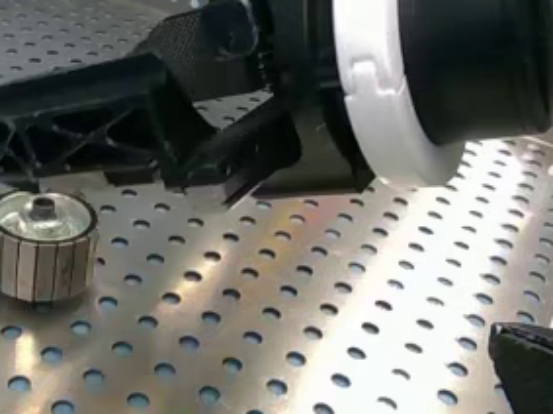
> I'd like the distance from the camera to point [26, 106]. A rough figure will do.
19 centimeters.
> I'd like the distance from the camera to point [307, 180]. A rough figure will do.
19 centimeters.
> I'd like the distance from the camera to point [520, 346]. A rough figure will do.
10 centimeters.
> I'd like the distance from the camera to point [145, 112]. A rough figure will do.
17 centimeters.
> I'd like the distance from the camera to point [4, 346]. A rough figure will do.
22 centimeters.
